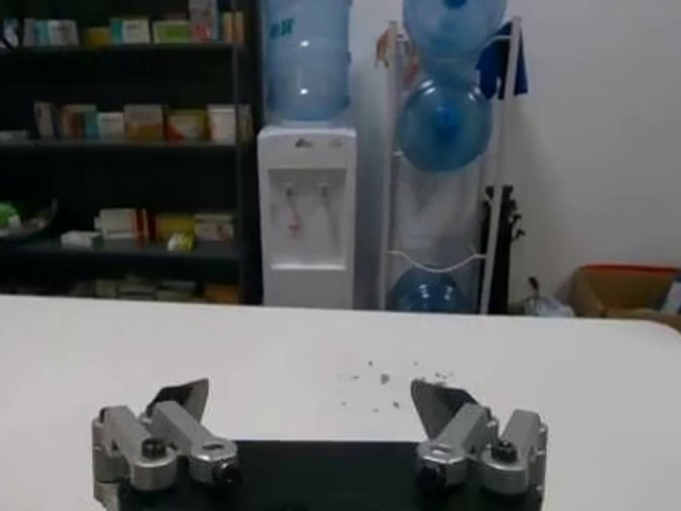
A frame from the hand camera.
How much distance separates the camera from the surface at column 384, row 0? 177.9cm
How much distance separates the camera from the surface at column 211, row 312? 66.5cm
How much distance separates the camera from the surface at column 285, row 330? 62.8cm
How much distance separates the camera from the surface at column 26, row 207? 196.0cm
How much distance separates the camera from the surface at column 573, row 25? 178.0cm
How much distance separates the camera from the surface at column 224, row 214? 193.3cm
